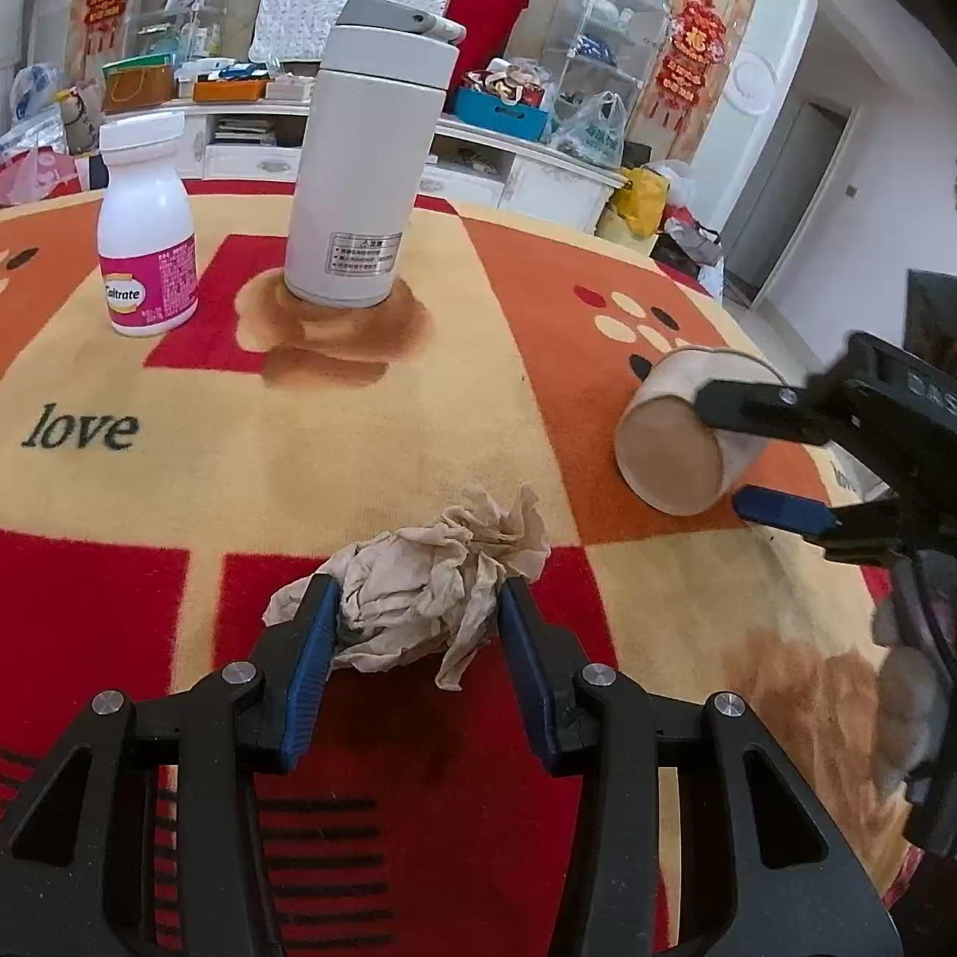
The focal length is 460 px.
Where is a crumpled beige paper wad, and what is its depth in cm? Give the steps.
Location: (424, 590)
Endpoints: (409, 527), (473, 657)
Size in the image = sqrt((473 - 409)^2 + (657 - 527)^2) = 145 px
True size ≈ 3.7 cm
Distance = focal length * true size / size in the image = 460 * 3.7 / 145 = 11.7 cm
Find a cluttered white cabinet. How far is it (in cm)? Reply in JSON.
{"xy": [498, 155], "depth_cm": 135.1}
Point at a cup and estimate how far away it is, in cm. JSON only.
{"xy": [666, 457], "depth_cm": 16.3}
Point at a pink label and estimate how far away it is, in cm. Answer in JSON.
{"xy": [152, 285], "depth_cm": 16.7}
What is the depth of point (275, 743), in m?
0.06
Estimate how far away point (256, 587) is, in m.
0.13
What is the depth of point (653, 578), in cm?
15.9
